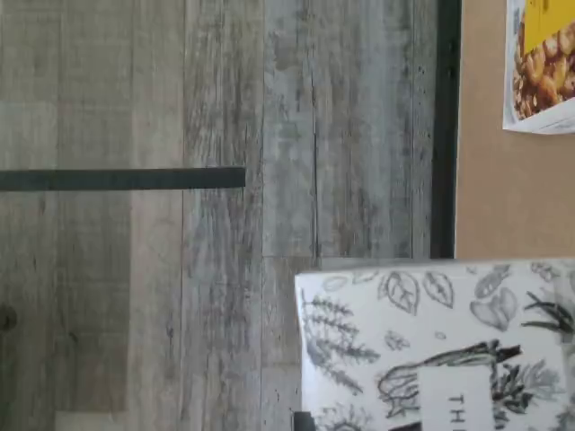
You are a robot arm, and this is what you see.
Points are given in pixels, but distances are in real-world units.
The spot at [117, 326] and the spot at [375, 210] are 25.2cm apart.
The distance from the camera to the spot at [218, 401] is 48.3cm.
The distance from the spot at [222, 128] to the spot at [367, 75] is 13.9cm.
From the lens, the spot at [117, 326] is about 48.5cm away.
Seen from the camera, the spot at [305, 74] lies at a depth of 48.6cm.
